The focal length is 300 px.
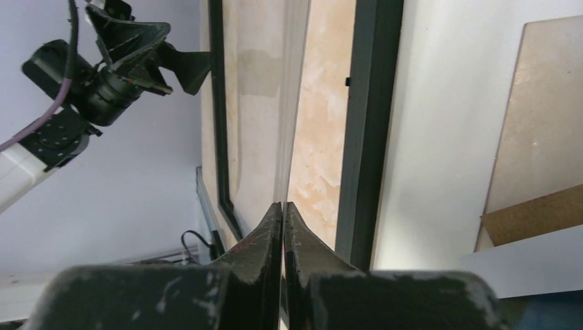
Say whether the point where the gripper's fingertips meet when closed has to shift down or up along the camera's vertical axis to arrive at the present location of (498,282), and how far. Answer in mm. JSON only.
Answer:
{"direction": "down", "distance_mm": 20}

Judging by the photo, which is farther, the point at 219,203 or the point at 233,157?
the point at 219,203

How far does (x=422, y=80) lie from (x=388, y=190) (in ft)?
0.179

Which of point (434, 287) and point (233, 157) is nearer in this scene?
point (434, 287)

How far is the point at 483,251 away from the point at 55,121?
1.590 feet

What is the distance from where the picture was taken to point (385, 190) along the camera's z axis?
152 millimetres

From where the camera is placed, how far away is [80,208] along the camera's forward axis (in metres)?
0.671

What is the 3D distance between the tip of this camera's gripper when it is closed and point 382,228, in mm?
54

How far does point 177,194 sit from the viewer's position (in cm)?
75.8

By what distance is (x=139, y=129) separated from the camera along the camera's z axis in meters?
0.635

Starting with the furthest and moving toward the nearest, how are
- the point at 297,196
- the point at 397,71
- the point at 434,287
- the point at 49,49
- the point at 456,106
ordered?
the point at 49,49, the point at 297,196, the point at 397,71, the point at 456,106, the point at 434,287

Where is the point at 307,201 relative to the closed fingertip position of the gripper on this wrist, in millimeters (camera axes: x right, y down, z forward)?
(16, 6, 83)

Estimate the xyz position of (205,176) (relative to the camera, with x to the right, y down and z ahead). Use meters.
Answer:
(-0.192, 0.021, 0.658)

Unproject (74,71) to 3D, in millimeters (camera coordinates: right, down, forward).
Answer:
(-299, -131, 404)

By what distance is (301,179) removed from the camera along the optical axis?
0.236 metres

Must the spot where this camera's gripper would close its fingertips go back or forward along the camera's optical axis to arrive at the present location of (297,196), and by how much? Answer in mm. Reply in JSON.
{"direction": "forward", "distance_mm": 97}

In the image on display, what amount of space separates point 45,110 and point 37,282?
0.311 m

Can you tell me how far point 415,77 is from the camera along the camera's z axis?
127 mm

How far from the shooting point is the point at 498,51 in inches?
3.79

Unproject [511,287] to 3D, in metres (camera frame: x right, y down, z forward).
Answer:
(0.074, 0.041, 0.100)

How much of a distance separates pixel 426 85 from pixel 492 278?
7.7 cm

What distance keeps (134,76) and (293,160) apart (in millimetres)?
258

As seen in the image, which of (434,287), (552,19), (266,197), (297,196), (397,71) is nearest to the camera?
(434,287)

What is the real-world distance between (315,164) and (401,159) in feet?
0.267

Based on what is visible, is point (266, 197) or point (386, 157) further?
point (266, 197)

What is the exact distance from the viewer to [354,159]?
0.147m

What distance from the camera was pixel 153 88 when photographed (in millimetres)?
410
